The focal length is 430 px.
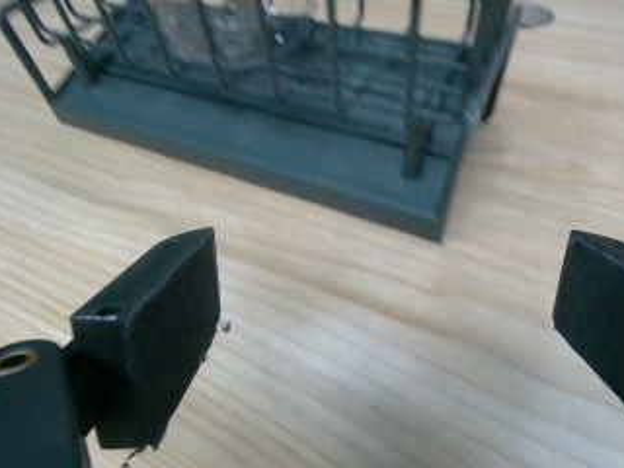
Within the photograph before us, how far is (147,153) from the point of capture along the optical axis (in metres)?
0.232

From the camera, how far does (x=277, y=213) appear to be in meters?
0.193

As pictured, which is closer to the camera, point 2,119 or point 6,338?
point 6,338

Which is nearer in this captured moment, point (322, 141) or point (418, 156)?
point (418, 156)

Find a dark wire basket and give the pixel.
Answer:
[342, 166]

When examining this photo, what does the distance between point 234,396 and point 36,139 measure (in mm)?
199

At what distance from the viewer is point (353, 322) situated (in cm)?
15.3

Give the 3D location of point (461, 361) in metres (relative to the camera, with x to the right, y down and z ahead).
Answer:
(0.051, 0.043, 0.140)

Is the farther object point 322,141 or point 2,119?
point 2,119

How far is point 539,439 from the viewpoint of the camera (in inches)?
4.78

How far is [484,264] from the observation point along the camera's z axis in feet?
0.537

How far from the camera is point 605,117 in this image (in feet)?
0.707

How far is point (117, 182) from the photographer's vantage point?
218 millimetres

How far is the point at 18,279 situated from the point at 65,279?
0.066 feet

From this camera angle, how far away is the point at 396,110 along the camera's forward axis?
0.187m

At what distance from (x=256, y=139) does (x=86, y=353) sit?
0.499ft

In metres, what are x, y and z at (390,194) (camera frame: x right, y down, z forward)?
(0.033, -0.017, 0.174)

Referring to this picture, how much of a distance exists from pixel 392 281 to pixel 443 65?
101 millimetres
